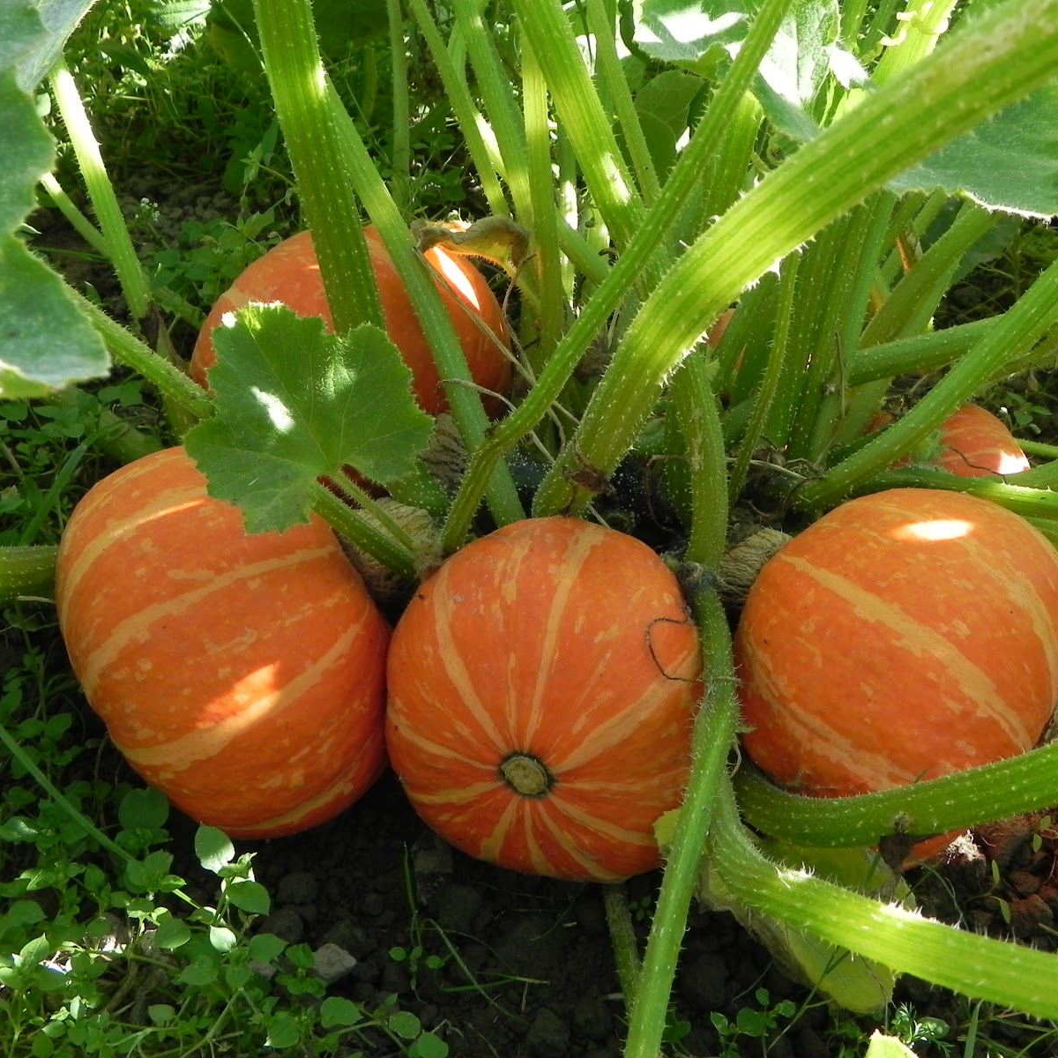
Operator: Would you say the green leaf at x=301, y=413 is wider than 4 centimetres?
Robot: yes
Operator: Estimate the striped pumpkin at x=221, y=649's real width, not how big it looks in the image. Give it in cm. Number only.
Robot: 18.8
